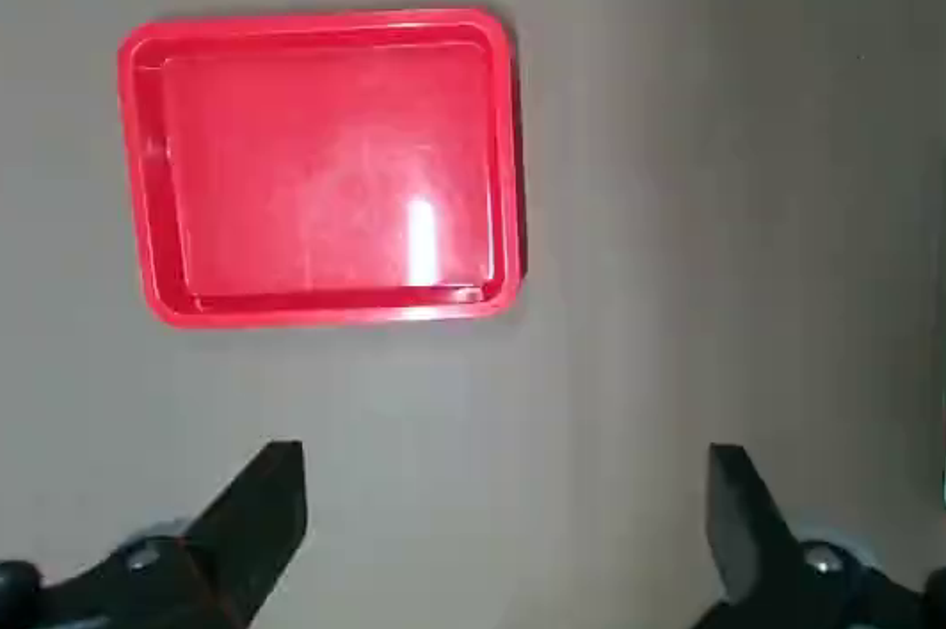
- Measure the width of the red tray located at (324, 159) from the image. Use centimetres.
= 33
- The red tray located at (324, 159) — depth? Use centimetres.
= 61
